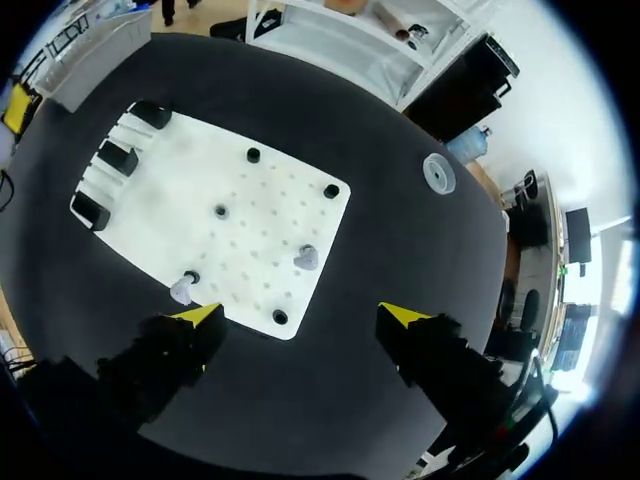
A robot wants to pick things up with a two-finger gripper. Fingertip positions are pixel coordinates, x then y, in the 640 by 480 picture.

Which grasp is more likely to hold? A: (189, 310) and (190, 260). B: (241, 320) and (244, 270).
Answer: A

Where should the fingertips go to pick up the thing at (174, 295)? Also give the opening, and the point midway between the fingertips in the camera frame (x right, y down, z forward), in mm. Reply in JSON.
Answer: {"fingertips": [[170, 280], [209, 290]], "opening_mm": 36, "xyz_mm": [-96, 42, 149]}

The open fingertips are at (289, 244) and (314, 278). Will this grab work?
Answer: Yes

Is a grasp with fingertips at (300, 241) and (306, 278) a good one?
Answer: Yes

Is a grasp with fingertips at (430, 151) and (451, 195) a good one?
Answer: Yes

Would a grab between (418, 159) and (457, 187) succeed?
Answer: No

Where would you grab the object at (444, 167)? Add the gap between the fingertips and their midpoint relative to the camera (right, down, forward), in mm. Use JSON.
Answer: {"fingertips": [[427, 148], [454, 198]], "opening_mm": 84, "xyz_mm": [198, -90, 259]}

